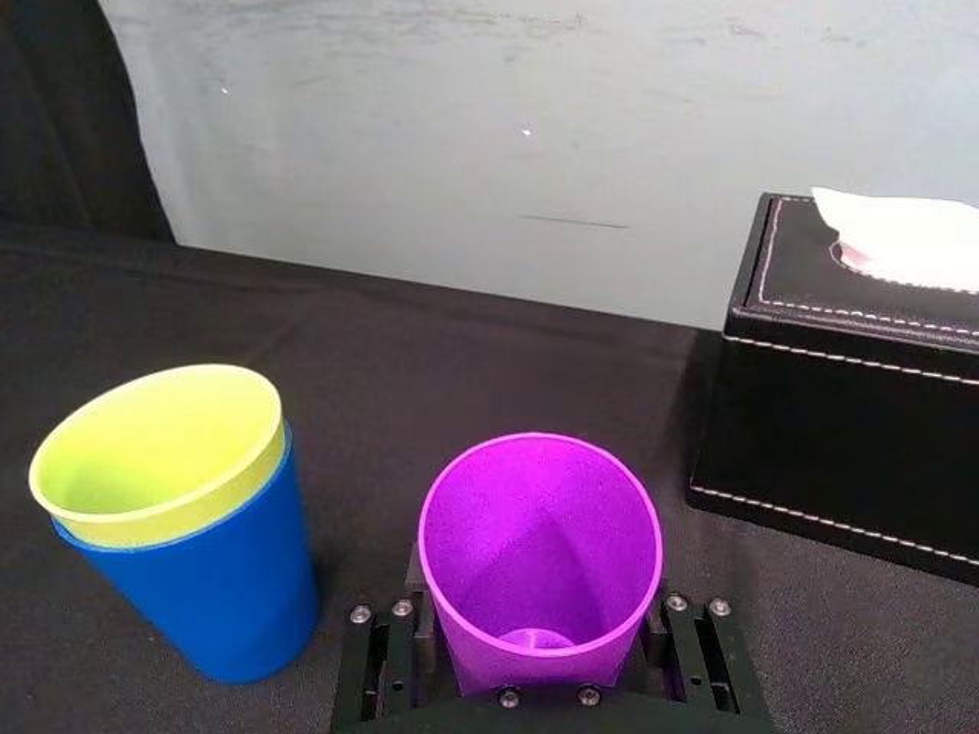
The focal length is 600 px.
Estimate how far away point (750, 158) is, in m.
0.539
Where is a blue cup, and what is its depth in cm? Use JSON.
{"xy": [230, 589], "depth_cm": 16.6}
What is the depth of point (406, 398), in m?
0.326
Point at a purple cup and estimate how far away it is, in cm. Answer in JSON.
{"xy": [542, 542], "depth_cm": 18.2}
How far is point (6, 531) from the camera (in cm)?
26.0
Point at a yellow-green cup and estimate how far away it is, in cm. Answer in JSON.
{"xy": [155, 459], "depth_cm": 19.3}
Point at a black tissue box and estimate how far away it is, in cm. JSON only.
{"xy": [842, 436], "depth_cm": 20.9}
